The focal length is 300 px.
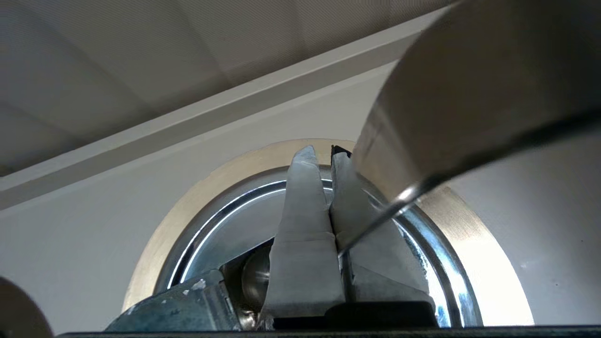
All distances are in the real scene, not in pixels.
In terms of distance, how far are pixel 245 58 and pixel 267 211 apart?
0.138 m

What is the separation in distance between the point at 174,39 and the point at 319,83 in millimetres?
127

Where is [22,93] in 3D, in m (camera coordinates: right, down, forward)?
(-0.225, -0.061, 0.241)

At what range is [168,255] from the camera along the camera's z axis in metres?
0.244

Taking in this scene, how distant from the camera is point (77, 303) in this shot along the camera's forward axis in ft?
0.847

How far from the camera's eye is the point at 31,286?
0.272 metres

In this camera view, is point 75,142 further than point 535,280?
Yes

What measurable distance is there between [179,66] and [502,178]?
28.0 cm

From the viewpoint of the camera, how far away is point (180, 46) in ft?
0.800

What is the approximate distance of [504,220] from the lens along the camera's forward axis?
22.4 cm

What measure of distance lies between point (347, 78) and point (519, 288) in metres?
0.213

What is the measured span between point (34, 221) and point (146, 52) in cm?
20.7

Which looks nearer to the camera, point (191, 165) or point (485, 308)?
point (485, 308)

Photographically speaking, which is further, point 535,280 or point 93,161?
point 93,161

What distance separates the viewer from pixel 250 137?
0.923 feet

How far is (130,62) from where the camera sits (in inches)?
9.62

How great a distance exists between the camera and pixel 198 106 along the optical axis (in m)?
0.274

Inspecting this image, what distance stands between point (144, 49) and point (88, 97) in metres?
0.076

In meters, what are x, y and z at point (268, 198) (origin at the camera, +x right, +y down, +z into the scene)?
(-0.029, 0.024, 0.254)

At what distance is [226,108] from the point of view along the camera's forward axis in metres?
0.274

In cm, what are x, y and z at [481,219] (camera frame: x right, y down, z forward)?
(13.6, 3.8, 22.9)
